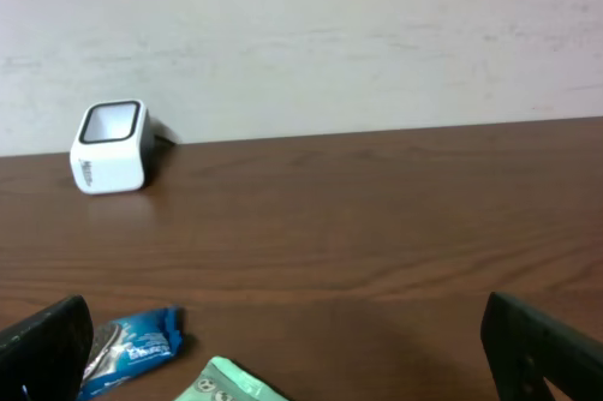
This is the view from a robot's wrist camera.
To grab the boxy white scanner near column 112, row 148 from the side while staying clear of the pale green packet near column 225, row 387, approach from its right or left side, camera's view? left
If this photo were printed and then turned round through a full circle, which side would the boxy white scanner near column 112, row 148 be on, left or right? left
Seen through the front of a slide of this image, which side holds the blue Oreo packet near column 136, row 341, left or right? left
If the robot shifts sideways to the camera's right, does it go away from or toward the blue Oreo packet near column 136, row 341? away from
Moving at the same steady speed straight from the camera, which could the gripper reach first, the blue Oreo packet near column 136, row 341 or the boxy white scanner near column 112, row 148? the blue Oreo packet
